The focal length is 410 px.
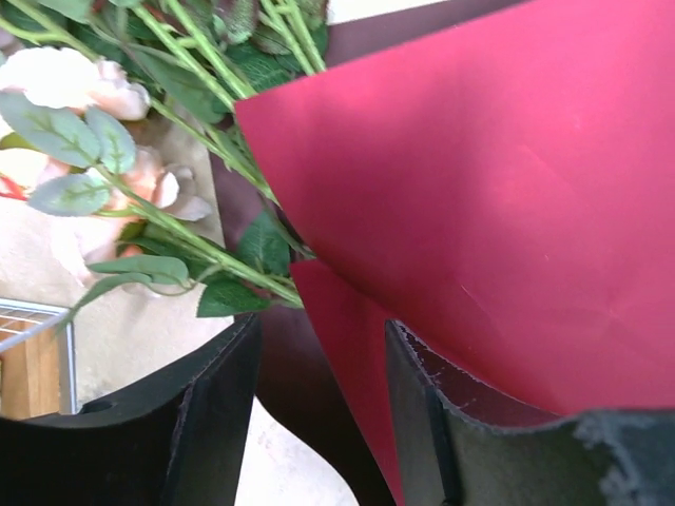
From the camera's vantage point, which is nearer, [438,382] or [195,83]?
[438,382]

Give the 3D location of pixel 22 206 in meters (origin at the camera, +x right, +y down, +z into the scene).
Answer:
(-0.190, -0.030, 0.241)

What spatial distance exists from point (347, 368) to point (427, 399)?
85 mm

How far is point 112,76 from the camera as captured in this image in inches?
6.86

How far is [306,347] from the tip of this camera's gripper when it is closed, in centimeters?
10.0

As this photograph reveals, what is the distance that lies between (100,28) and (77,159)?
0.055m

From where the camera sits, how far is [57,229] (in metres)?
0.185

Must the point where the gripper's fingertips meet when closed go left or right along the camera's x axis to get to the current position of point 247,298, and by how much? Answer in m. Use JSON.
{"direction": "left", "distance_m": 0.041}

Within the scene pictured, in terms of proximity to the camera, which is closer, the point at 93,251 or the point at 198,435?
the point at 198,435

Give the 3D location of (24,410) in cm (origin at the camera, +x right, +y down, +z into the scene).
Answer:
(-20.0, 9.7, 25.5)

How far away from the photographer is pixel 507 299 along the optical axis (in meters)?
0.148

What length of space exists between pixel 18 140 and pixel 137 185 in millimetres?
47

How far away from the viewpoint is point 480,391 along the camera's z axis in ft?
0.266

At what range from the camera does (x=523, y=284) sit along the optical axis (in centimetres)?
14.4

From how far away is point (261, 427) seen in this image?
260mm

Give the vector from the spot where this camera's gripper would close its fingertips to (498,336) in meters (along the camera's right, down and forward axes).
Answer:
(0.066, 0.006, 0.006)

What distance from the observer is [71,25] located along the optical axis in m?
0.177

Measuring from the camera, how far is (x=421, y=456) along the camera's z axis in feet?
0.275

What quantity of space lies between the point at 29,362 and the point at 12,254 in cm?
6.6

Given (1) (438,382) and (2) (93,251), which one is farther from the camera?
(2) (93,251)

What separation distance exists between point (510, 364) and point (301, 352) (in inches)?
4.99

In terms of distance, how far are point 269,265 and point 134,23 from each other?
4.93 inches

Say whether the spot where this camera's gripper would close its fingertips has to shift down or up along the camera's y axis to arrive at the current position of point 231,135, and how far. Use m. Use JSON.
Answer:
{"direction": "up", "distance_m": 0.079}

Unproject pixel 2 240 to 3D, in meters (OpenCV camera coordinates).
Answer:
(-0.207, -0.009, 0.246)

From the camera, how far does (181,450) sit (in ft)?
0.242

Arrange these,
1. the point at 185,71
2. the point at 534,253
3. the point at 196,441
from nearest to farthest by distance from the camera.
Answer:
the point at 196,441
the point at 534,253
the point at 185,71

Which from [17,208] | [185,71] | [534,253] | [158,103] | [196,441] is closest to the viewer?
[196,441]
